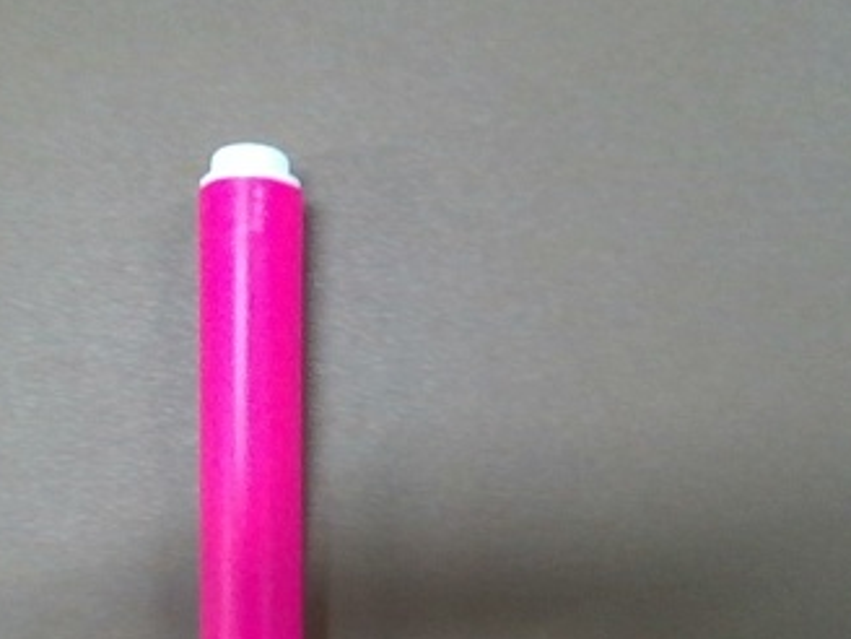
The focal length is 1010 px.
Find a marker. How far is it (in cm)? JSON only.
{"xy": [247, 193], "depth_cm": 13.5}
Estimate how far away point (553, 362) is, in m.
0.144
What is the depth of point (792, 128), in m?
0.140
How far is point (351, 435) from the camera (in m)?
0.149
